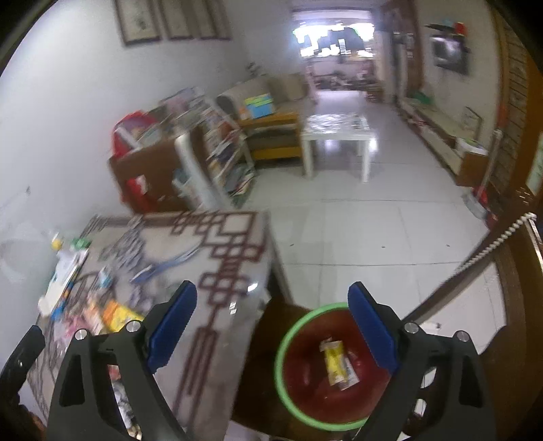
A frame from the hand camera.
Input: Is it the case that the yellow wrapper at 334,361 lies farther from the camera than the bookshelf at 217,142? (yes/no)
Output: no
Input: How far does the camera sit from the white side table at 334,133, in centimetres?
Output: 142 centimetres
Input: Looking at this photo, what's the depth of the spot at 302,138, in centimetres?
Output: 151 centimetres
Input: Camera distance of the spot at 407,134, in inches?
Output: 86 inches
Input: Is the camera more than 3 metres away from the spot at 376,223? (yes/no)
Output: no
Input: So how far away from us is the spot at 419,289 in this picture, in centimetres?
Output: 93 centimetres
